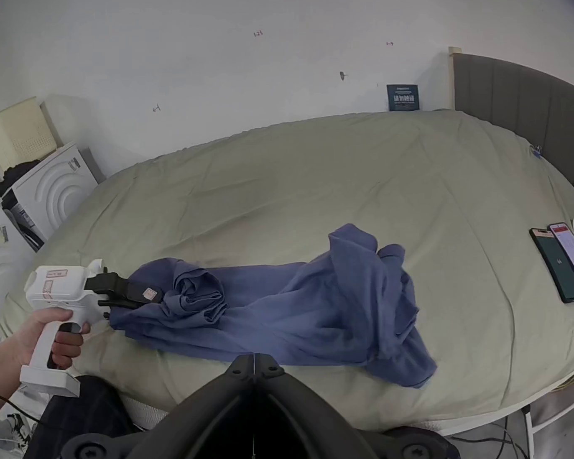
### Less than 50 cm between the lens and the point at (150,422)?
yes

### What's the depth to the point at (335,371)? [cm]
22.5 cm

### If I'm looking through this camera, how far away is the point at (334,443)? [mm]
44 mm

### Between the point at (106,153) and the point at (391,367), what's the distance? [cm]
176.5 cm

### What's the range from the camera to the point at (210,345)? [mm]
258 mm

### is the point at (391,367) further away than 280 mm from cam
no

